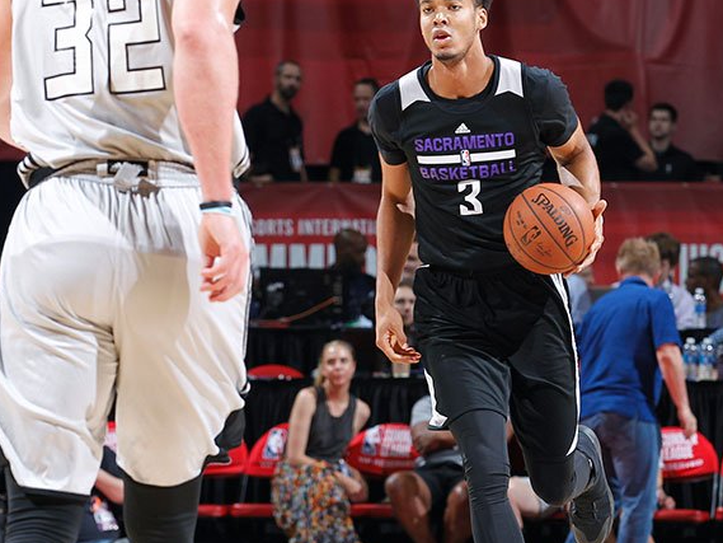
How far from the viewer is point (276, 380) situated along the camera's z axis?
60.6 feet

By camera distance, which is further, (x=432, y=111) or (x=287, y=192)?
(x=287, y=192)

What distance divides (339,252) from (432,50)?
12672 mm

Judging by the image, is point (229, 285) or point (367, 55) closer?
point (229, 285)

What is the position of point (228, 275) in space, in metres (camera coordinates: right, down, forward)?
(-0.24, 0.01, 5.96)

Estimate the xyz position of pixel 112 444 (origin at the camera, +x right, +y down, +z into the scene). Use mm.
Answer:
(-1325, 919, 17470)

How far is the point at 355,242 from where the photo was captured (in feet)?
76.0

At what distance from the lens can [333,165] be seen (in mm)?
26707

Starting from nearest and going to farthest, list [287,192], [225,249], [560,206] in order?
[225,249]
[560,206]
[287,192]

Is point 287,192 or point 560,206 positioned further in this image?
point 287,192

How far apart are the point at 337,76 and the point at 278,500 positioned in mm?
10963

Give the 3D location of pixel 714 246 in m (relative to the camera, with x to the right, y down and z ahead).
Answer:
(2.70, -0.19, 24.97)

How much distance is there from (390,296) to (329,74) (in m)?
17.2

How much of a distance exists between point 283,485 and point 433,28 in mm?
7446

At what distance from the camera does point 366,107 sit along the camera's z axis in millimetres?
26684

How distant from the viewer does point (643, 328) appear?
1678 centimetres

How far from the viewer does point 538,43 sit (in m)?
27.9

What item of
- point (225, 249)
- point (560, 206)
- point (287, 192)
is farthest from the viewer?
point (287, 192)

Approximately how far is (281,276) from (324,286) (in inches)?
11.8

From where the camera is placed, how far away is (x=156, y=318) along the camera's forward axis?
6274mm

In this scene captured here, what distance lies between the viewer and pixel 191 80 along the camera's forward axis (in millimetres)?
5978

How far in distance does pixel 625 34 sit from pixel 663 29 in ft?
1.12

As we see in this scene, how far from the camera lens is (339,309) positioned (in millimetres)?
21789
